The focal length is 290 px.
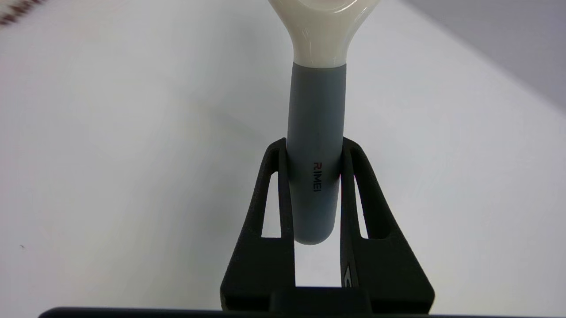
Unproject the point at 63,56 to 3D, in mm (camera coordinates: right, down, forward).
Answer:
(-204, -97, 262)

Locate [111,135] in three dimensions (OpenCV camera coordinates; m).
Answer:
(-0.158, -0.023, 0.260)

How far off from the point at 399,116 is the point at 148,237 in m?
0.278

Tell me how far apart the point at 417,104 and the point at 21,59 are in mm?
389

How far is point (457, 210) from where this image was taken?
305 millimetres

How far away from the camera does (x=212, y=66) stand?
283mm

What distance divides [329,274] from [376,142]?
142 mm

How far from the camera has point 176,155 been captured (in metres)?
0.266

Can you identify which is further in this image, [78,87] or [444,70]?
[444,70]

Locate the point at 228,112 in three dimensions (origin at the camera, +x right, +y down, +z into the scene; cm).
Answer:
(-5.4, -4.7, 28.0)

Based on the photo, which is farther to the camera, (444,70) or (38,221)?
(444,70)

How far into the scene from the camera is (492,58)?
331 mm

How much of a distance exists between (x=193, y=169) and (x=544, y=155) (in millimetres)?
396

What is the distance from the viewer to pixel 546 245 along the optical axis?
12.47 inches

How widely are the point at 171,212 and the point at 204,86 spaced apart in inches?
4.89

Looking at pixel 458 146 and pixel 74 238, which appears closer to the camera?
pixel 74 238

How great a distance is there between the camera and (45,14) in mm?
264

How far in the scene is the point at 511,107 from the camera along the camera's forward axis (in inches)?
13.16

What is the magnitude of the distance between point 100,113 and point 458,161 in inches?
14.50

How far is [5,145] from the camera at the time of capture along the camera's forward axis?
9.63 inches

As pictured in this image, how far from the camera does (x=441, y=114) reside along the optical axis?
0.317 m
